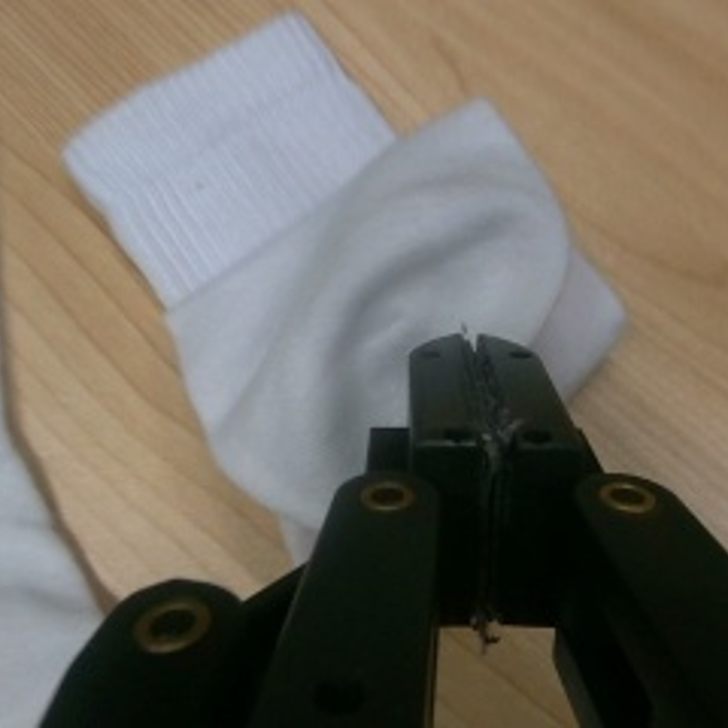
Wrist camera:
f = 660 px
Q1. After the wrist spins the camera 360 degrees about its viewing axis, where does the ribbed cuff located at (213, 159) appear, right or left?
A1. left

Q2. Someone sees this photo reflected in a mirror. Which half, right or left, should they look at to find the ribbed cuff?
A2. right

